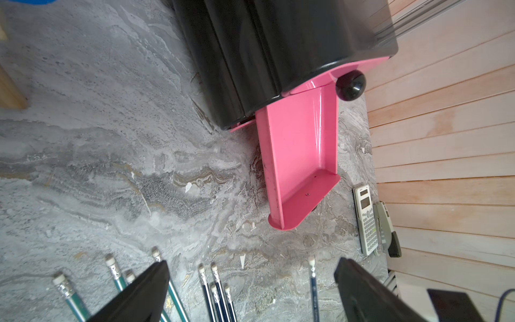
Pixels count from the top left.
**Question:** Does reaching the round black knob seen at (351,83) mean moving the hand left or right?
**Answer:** right

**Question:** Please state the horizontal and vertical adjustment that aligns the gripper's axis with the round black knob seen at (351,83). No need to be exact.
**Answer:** right 11 cm, up 7 cm

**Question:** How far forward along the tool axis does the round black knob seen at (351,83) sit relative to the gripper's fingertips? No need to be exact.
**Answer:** 15 cm

